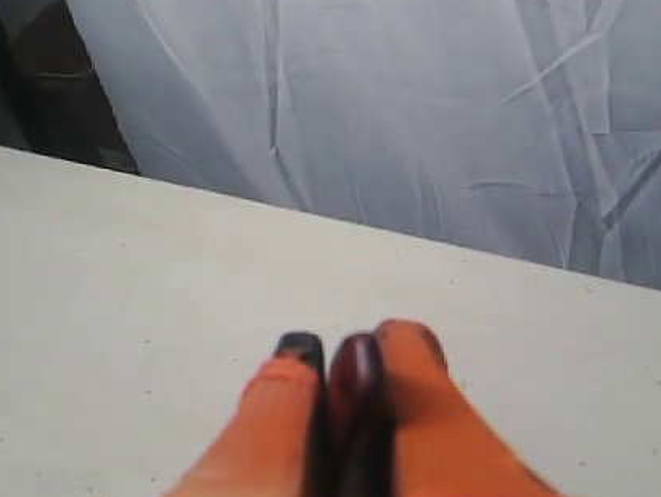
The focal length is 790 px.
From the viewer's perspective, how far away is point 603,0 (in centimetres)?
44.2

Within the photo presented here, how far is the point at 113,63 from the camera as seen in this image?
0.701 metres

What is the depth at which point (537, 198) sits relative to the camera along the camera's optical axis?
0.569m

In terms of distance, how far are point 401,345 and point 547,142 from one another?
45.0 cm

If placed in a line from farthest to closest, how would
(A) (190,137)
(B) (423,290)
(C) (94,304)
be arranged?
(A) (190,137), (C) (94,304), (B) (423,290)

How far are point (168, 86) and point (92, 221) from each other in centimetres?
18.2

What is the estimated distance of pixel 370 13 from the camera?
540 mm

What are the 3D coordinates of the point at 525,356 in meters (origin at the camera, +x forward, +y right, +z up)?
(0.382, 0.092, -0.051)

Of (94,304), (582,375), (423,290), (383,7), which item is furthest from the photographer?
(383,7)

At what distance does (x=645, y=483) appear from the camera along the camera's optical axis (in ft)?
1.057

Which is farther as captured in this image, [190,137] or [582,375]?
[190,137]

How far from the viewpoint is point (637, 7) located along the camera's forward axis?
43.3 cm

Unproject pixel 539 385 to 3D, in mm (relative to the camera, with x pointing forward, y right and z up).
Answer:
(368, 95, -62)

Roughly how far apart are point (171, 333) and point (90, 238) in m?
0.127

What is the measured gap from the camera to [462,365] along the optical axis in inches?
15.20

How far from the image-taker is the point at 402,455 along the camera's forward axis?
8.6 cm

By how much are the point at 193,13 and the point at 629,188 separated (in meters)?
0.354

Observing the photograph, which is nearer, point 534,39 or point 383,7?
point 534,39

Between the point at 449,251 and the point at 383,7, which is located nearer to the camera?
the point at 449,251

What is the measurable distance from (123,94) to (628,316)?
0.507 meters

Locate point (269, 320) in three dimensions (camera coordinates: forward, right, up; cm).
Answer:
(43.9, -3.3, -3.9)

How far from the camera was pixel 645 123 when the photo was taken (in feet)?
1.574

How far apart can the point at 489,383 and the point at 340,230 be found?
14.9 centimetres
